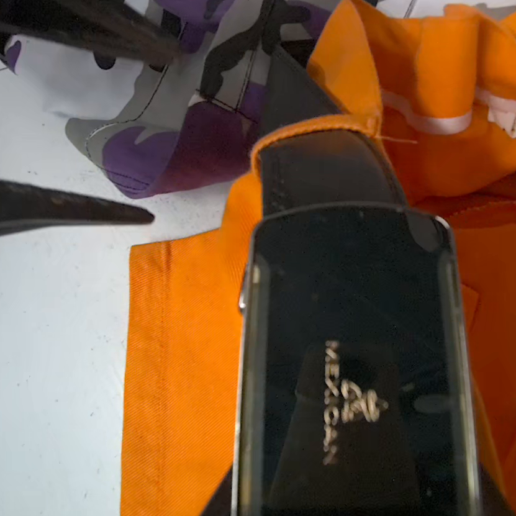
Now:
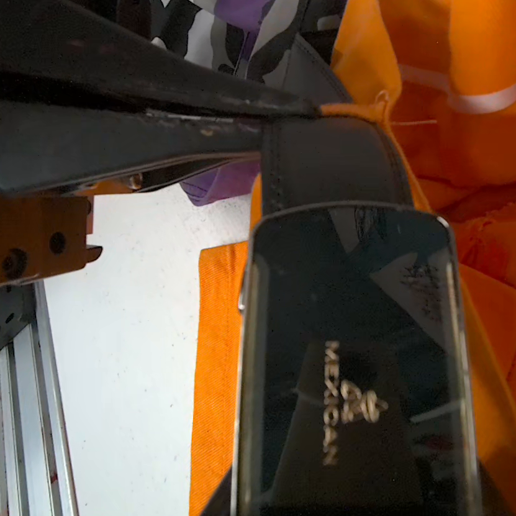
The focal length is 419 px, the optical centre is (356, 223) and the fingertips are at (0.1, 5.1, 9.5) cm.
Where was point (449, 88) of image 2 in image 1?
[409, 110]
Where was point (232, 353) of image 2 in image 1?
[169, 354]
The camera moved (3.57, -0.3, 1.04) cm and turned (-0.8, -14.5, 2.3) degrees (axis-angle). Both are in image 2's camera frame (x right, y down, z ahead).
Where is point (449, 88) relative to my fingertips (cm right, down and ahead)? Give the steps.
Same point in image 1: (409, 110)
Lens distortion: small
With the camera's turn undone = (409, 110) rotated by (0.8, 14.5, -2.3) degrees = (518, 92)
Parallax in x = 518 - 449 = 69 px
Pixels from centre = 518 - 356 = 162 px
Depth = (focal length * move right - pixels from centre * move ahead) / parallax = (419 * 3.57 - 162 * 1.04) / 69 = (1495.83 - 168.48) / 69 = 1327.35 / 69 = 19.2 cm
Right of the camera ~ 4.3 cm
Down from the camera ~ -5.8 cm
From the fingertips = (right, down, depth) - fingertips = (4.3, -5.8, 19.2) - (0.1, 5.1, 9.5) = (4.2, -10.9, 9.7) cm
Between the fingers? no
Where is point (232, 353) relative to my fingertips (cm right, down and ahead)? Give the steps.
Same point in image 1: (169, 354)
Lens distortion: small
With the camera's turn undone = (169, 354) rotated by (0.8, 14.5, -2.3) degrees = (291, 343)
Parallax in x = 291 - 232 = 59 px
Pixels from centre = 291 - 356 = -65 px
Depth = (focal length * move right - pixels from centre * move ahead) / parallax = (419 * 3.57 - (-65) * 1.04) / 59 = (1495.83 - (-67.6)) / 59 = 1563.43 / 59 = 26.5 cm
Right of the camera ~ -7.9 cm
Down from the camera ~ 7.7 cm
From the fingertips = (right, down, depth) - fingertips = (-7.9, 7.7, 26.5) - (0.1, 5.1, 9.5) = (-8.0, 2.6, 17.0) cm
Between the fingers? no
